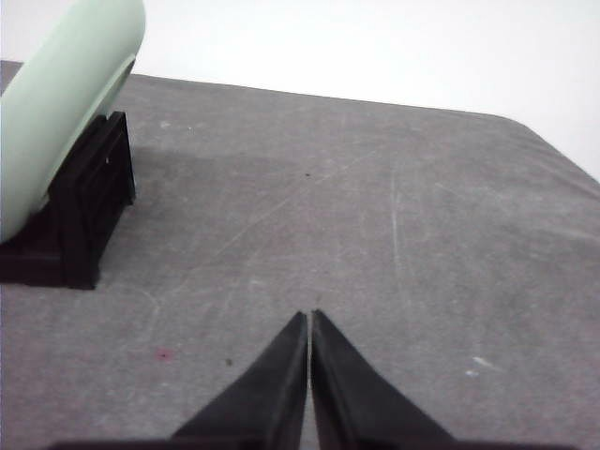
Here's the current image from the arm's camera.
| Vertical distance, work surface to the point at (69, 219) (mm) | 53 |
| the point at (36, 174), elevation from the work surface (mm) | 92 |
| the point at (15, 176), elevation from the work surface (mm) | 95 |
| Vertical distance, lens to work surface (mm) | 206 |
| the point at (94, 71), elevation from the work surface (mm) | 138 |
